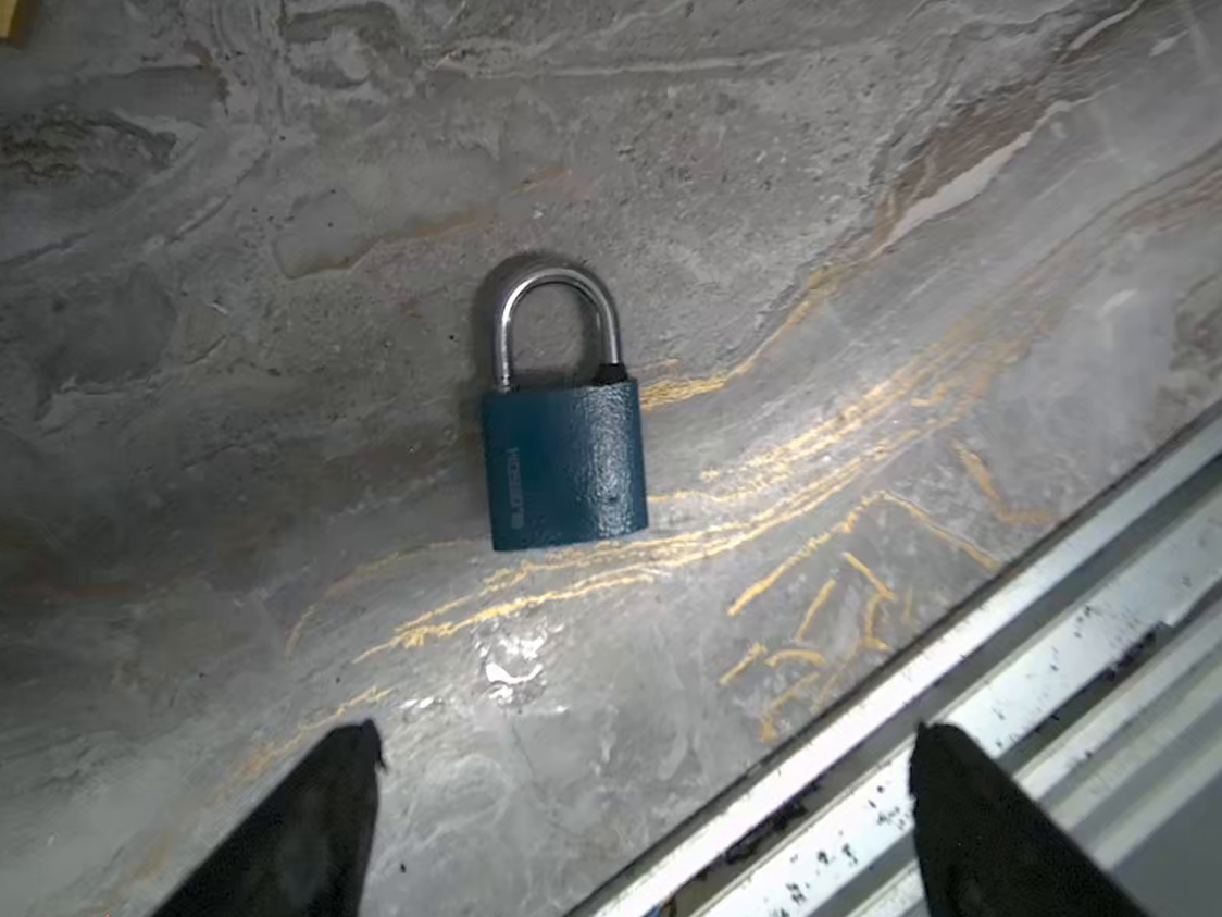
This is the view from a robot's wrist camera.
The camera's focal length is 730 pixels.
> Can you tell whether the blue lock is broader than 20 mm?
Yes
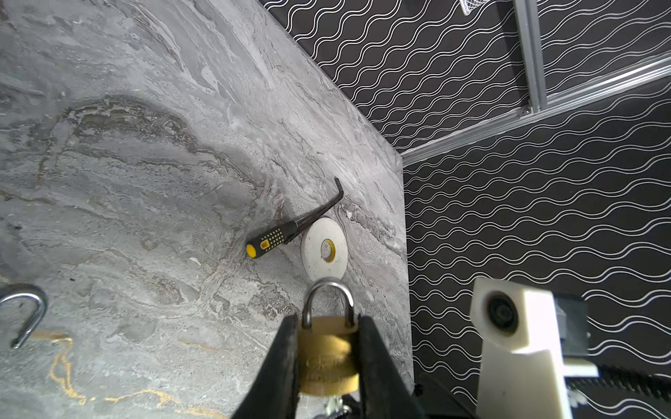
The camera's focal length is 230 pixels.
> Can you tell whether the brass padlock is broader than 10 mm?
Yes
